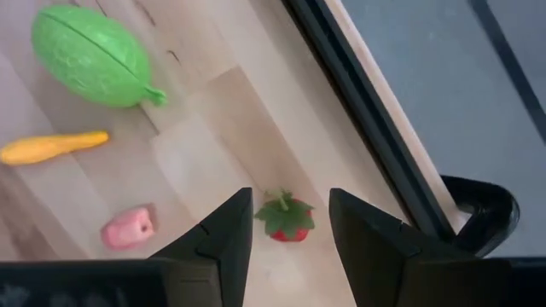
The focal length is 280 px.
Assuming grippers parked at each side edge of the image and the closer one picks things up, will the left gripper pick up the yellow toy banana?
Answer:
yes
To push the yellow toy banana off the nearer of the photo's left and right edges, which side of it do I poke, left or right?
Answer:
right
